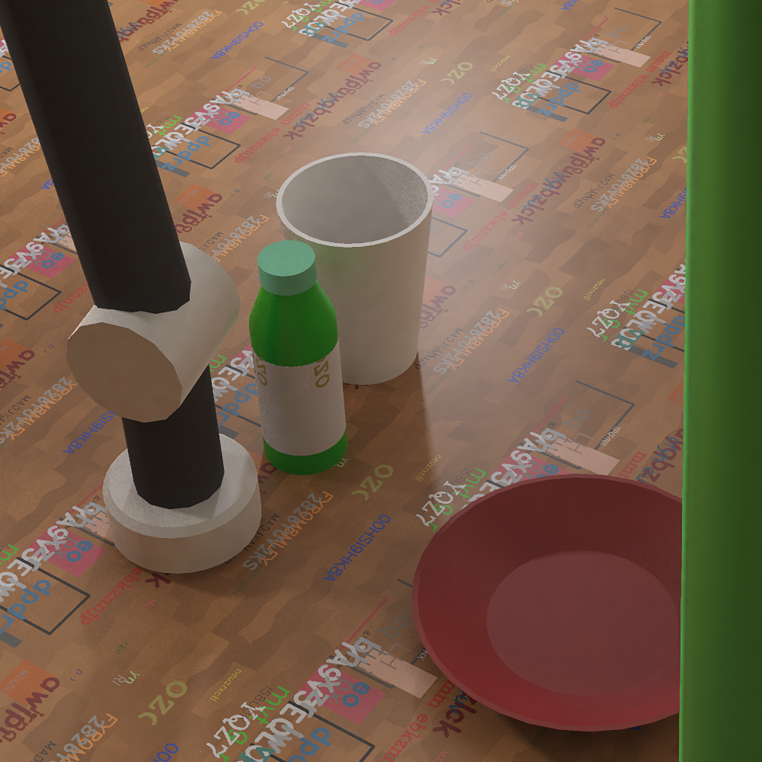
nearest to cam (the plate seen at (559, 601)|pixel (679, 181)): the plate seen at (559, 601)
camera range to the bottle seen at (296, 363): 104.2 cm
Distance (the plate seen at (559, 601), pixel (530, 420)): 14.1 cm
greater camera distance (the cup seen at (366, 271), pixel (185, 72)): pixel (185, 72)
